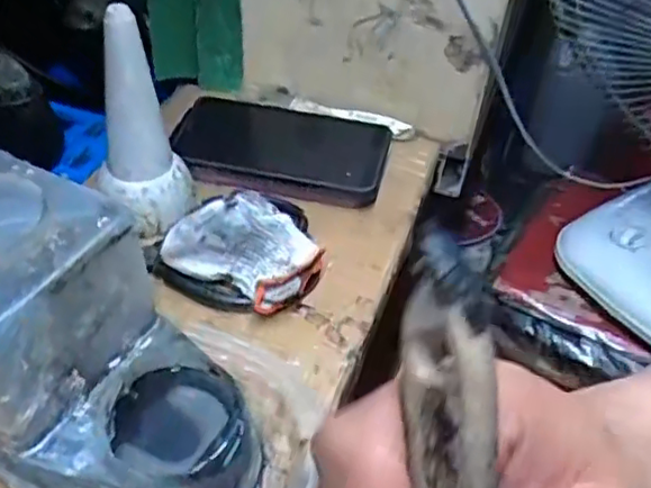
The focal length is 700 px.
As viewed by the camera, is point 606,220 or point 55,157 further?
point 606,220

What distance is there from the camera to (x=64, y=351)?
12.11 inches

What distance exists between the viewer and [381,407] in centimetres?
14.8

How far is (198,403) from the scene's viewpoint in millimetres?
344

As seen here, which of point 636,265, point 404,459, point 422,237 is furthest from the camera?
point 422,237

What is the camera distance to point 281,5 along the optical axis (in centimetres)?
52.9

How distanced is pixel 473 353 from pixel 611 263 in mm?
594

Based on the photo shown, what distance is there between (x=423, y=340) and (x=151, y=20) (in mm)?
512

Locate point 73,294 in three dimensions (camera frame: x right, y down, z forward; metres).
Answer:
(-0.110, 0.022, 0.301)

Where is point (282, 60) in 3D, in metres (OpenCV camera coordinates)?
(-0.034, -0.148, 0.562)

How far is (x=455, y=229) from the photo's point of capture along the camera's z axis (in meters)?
1.007

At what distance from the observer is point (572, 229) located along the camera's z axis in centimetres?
70.5

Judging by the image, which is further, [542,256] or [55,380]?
[542,256]

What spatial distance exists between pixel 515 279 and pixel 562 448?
1.833 feet

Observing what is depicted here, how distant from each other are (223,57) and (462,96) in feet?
0.647

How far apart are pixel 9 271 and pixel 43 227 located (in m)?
0.028

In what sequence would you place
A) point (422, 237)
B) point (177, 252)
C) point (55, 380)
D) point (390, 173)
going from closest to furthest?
point (55, 380), point (177, 252), point (390, 173), point (422, 237)

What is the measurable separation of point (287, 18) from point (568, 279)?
0.370 m

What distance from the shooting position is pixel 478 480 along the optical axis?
0.442 ft

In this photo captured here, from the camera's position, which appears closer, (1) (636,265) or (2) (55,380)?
(2) (55,380)

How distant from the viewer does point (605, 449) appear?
17.0 cm

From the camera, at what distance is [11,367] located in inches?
10.98

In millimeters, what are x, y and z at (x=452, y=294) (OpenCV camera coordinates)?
(24, 10, 136)
